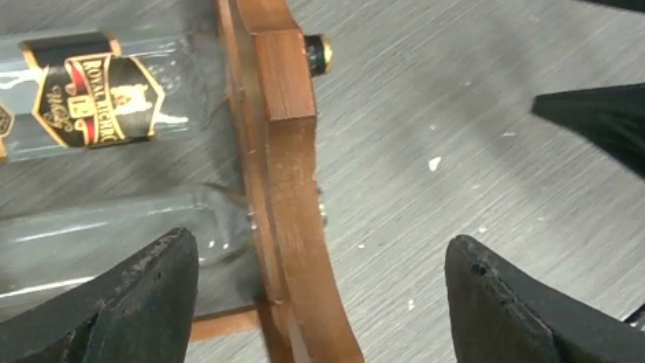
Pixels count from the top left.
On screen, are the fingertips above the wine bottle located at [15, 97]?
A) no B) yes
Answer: A
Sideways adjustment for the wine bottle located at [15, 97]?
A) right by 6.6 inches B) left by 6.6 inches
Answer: B
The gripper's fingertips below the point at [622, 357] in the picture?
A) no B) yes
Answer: A
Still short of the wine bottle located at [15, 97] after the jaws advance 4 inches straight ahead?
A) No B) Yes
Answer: B
